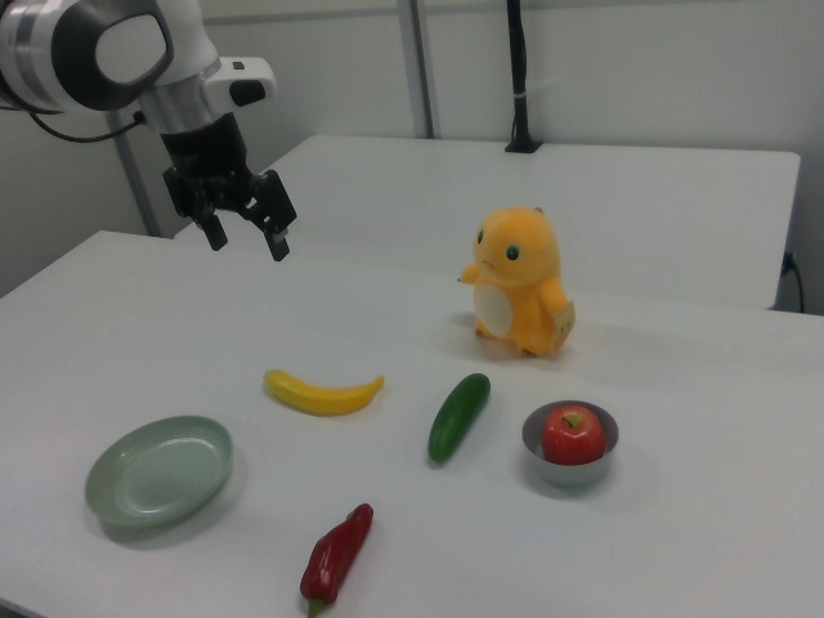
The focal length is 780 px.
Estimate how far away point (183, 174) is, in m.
0.788
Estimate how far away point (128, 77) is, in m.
0.644
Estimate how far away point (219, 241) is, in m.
0.899
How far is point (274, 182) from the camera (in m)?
0.796
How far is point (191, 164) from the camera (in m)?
0.773
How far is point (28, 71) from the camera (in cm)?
63.2
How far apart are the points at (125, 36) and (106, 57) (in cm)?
2.5
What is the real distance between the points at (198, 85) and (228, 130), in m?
0.059
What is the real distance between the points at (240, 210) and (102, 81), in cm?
21.4
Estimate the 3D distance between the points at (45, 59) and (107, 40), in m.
0.050
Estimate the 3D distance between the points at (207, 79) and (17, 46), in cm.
16.3
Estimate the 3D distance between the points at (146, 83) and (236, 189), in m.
0.162
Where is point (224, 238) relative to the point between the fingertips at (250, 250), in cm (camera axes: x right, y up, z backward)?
-3.5, 1.5, -2.3
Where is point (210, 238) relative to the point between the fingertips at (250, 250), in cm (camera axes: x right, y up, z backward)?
-4.6, 1.3, -0.3
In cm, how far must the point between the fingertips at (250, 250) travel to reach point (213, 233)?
4.8
